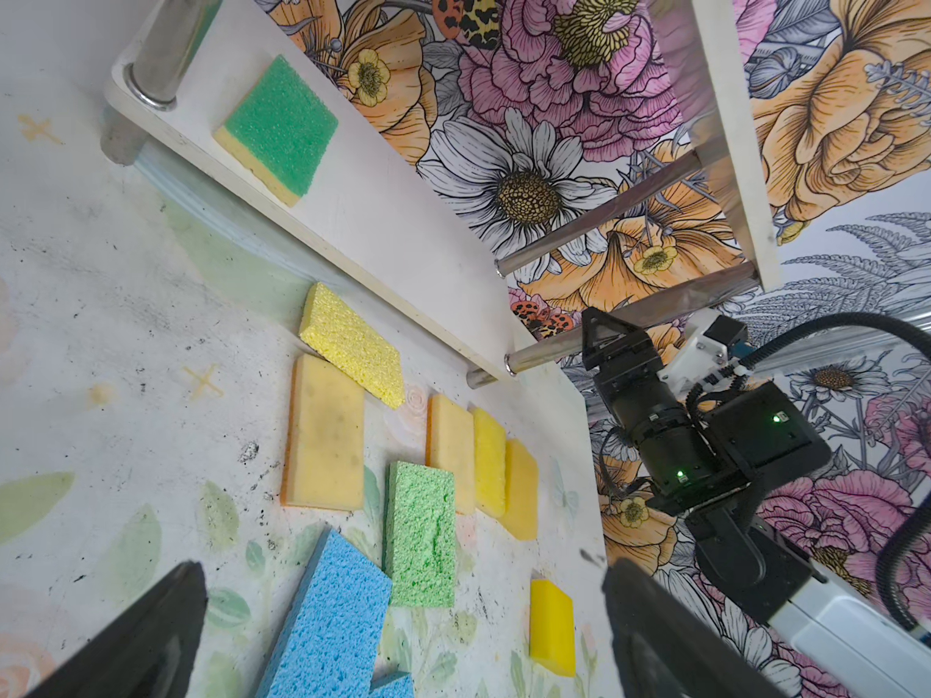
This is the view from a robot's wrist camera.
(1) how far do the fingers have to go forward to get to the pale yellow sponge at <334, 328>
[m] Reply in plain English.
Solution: Projected onto the approach axis, the distance from the fingertips to the pale yellow sponge at <334, 328> comes to 0.28 meters.
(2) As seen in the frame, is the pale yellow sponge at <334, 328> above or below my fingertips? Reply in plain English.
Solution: The pale yellow sponge at <334, 328> appears above the fingertips in the frame.
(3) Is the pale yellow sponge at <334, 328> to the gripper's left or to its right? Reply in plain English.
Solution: In the photo, the pale yellow sponge at <334, 328> is found to the left of the gripper.
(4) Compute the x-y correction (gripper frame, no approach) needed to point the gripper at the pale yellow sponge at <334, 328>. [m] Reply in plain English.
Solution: In gripper coordinates, pointing the fingers straight at the pale yellow sponge at <334, 328> calls for a shift of 0.06 meters to the left and 0.06 meters down.
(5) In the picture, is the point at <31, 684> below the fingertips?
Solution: Yes.
